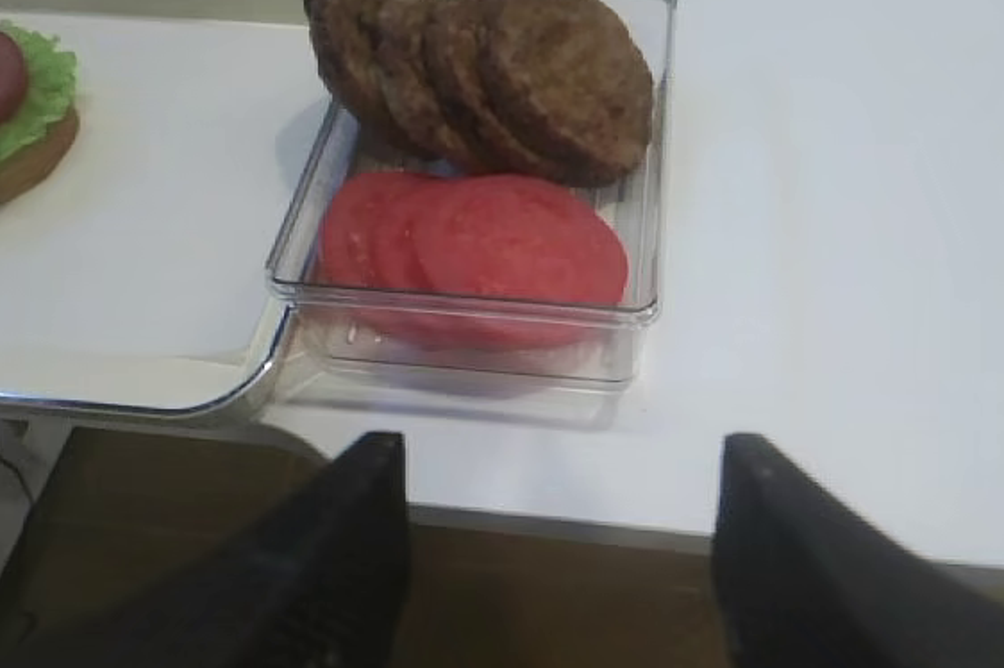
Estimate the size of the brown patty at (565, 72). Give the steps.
Real size ≈ 7.9 cm
Opposite edges: (488, 26), (650, 124)
Size in pixels = sqrt((650 - 488)^2 + (124 - 26)^2) = 189 px
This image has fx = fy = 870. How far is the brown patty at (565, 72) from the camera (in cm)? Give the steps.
Distance from the camera = focal length * real size / size in pixels = 870 * 7.9 / 189 = 36.4 cm
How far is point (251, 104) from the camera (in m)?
0.410
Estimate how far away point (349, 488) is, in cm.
9.8
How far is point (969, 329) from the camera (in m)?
0.329
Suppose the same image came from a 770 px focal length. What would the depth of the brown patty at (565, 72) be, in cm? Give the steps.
Distance from the camera = focal length * real size / size in pixels = 770 * 7.9 / 189 = 32.2 cm
